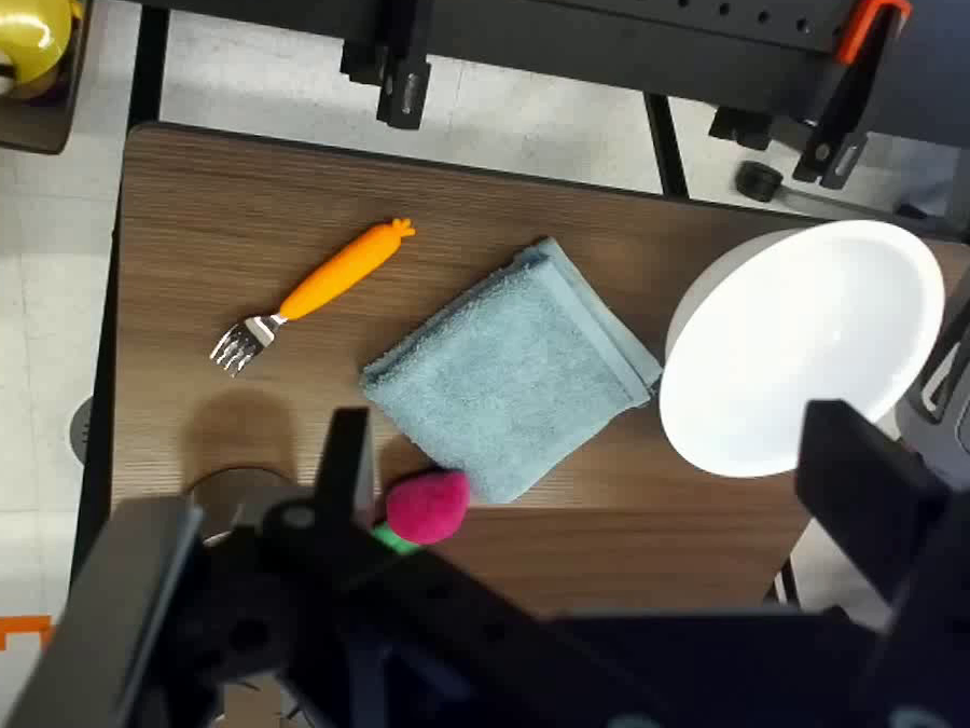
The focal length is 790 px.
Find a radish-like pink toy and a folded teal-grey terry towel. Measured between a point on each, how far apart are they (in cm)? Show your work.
Radish-like pink toy: pixel (427, 508), depth ≈ 59.7 cm
Folded teal-grey terry towel: pixel (513, 375), depth ≈ 56.7 cm
Offset in the image plane ≈ 11.9 cm
Depth offset = 59.7 - 56.7 = 3.0 cm
Total distance = sqrt(offset in the image plane^2 + depth offset^2) = sqrt(11.9^2 + 3.0^2) = 12.3 cm
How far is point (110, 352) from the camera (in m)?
0.557
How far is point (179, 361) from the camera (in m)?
0.520
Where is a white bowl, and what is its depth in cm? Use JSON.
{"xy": [798, 352], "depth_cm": 61.1}
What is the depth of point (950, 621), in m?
0.086
